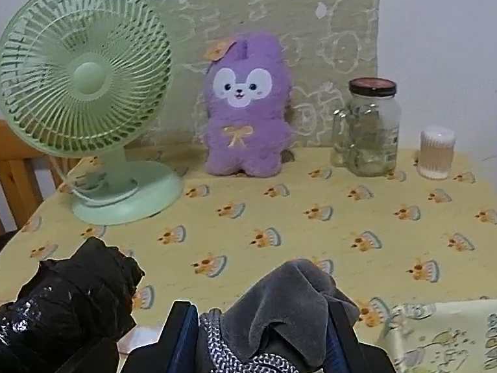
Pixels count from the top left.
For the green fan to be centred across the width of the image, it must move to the right.
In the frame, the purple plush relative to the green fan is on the right.
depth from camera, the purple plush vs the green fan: farther
